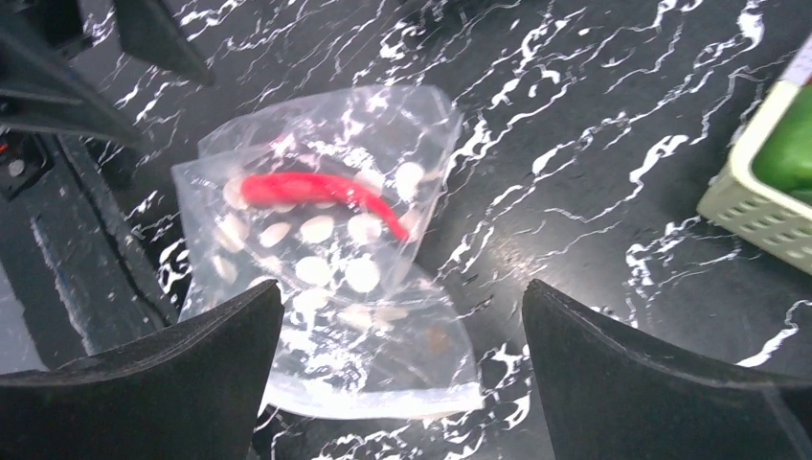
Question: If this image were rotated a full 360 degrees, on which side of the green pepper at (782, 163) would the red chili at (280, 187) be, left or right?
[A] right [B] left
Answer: B

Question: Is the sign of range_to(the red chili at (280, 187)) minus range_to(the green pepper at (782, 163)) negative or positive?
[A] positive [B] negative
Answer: A

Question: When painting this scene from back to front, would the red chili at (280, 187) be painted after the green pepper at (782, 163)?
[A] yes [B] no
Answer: B

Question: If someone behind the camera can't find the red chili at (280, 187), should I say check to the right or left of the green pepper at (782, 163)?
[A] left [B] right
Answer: A

